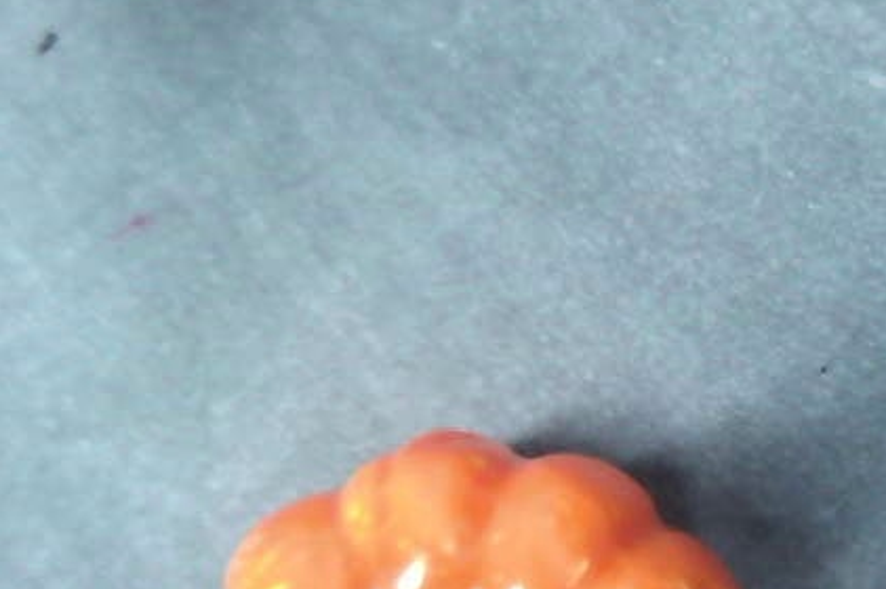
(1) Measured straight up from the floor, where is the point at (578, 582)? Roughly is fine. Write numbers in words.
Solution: five centimetres
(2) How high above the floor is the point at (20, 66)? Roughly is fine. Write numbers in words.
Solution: zero centimetres
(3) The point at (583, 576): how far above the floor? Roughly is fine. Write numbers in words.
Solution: five centimetres
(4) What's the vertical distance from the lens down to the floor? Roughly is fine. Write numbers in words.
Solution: seventeen centimetres
